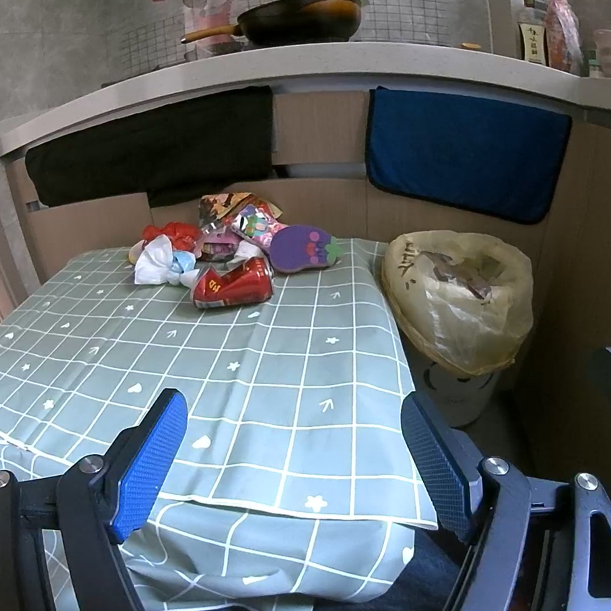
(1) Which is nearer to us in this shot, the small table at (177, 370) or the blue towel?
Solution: The small table
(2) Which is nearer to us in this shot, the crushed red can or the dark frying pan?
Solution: The crushed red can
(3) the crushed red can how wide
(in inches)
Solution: Approx. 1.9 inches
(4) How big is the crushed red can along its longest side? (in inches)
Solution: Approx. 4.1 inches
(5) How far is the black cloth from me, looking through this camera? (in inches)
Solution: Approx. 23.3 inches
